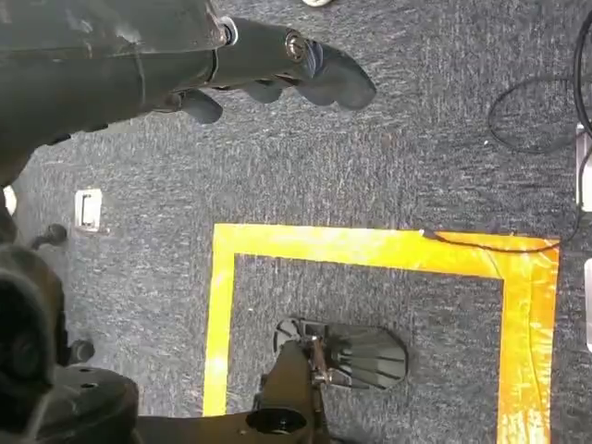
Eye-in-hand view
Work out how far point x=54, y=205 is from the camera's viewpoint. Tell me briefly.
In camera coordinates, point x=54, y=205 has a depth of 120.5 centimeters.
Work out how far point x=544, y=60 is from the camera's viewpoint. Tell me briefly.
In camera coordinates, point x=544, y=60 has a depth of 61.4 centimeters.
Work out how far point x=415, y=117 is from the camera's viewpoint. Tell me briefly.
In camera coordinates, point x=415, y=117 has a depth of 69.9 centimeters.
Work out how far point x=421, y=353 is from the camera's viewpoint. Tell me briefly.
In camera coordinates, point x=421, y=353 has a depth of 65.9 centimeters.
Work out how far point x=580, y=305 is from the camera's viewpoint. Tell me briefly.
In camera coordinates, point x=580, y=305 has a depth of 57.1 centimeters.
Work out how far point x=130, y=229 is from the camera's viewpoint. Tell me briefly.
In camera coordinates, point x=130, y=229 has a depth of 102.2 centimeters.
